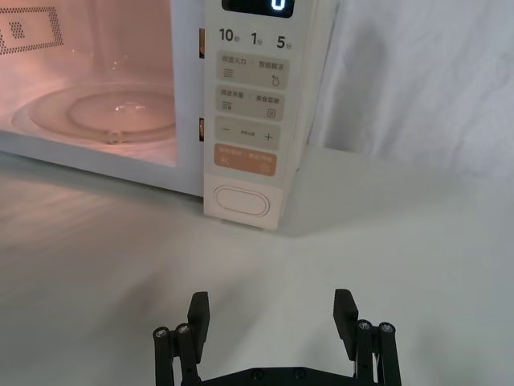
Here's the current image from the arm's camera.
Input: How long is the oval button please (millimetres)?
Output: 57 mm.
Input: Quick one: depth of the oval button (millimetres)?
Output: 322 mm.
